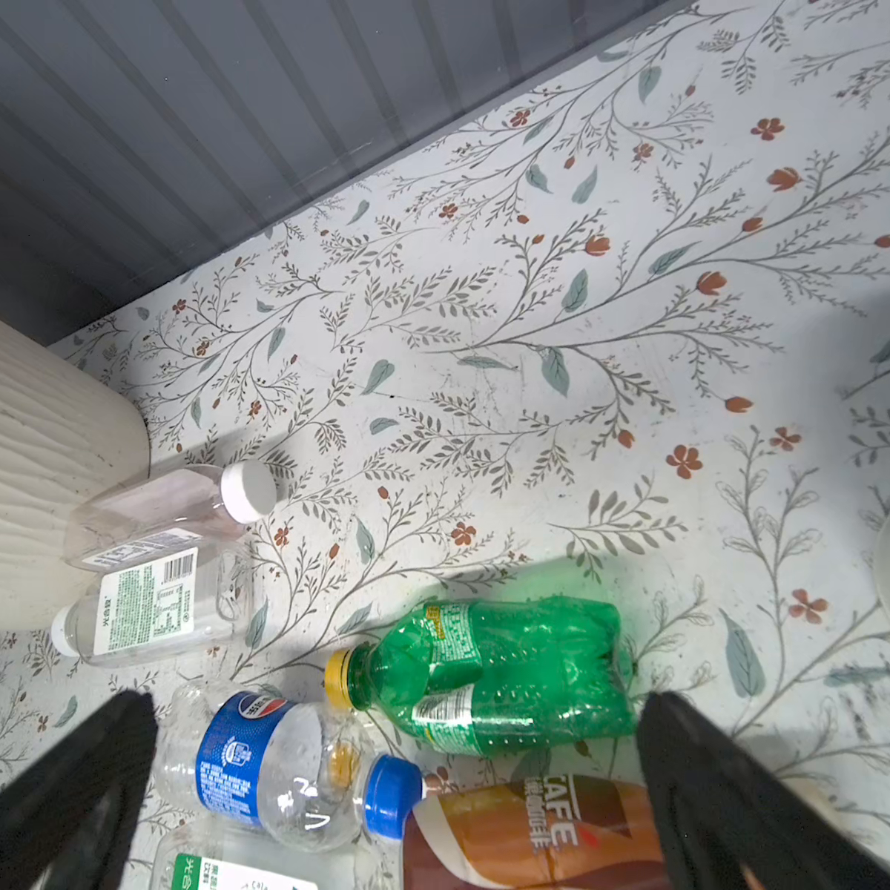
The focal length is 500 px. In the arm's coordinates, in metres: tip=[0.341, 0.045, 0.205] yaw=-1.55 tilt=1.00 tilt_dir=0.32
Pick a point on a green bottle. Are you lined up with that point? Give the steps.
Green bottle: at (491, 678)
Where the gripper would land, going straight down: (546, 714)
Error right in the picture ≈ -0.025 m
Error up in the picture ≈ 0.015 m
Picture right, in the arm's axes = (cos(yaw), sin(yaw)) = (cos(-1.55), sin(-1.55)) = (0.021, -1.000)
Picture up, in the arm's axes = (-sin(yaw), cos(yaw)) = (1.000, 0.021)
Move = error right × picture right + error up × picture up = -0.025 × (0.021, -1.000) + 0.015 × (1.000, 0.021) = (0.014, 0.025) m
Target = tip + move = (0.341, 0.045) + (0.014, 0.025) = (0.355, 0.070) m
Length of the move = √(0.014² + 0.025²) = 0.029 m
Lined up (within 0.02 m)? 0.029 ≥ 0.02, so no
